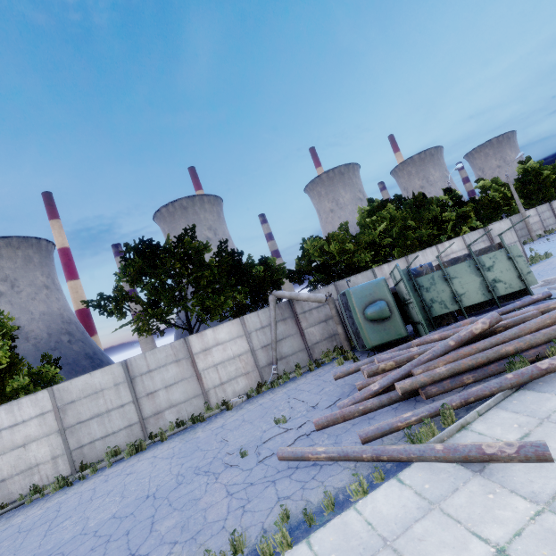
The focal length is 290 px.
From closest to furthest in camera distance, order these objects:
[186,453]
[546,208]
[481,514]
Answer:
1. [481,514]
2. [186,453]
3. [546,208]

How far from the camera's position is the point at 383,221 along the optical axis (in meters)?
21.1

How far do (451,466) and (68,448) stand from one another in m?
14.2

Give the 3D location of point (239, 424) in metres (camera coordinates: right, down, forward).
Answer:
(-1.47, 5.60, 10.92)

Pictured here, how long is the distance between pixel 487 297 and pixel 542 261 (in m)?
12.1

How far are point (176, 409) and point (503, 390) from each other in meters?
12.7

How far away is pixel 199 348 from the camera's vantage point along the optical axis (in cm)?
1430

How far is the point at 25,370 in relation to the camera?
1474cm

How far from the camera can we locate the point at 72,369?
73.9 meters

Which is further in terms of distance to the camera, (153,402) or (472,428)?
(153,402)

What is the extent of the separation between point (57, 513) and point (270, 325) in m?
10.3

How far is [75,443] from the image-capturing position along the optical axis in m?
12.1

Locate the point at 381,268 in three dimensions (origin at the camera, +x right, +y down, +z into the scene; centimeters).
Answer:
(659, -61, 1820)

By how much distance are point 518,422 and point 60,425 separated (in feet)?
51.6

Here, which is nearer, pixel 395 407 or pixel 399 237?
pixel 395 407

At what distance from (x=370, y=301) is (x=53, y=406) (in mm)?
14286

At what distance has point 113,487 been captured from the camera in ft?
30.9

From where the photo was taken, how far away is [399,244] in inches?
757

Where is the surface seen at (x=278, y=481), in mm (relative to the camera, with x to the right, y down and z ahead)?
(-1, 4767, 6697)

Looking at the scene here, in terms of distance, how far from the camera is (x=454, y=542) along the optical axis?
13.1 ft

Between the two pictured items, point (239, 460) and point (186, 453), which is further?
point (186, 453)

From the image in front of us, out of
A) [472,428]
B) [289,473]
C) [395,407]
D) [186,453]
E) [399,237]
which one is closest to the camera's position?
[472,428]

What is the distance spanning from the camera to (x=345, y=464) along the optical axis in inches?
253
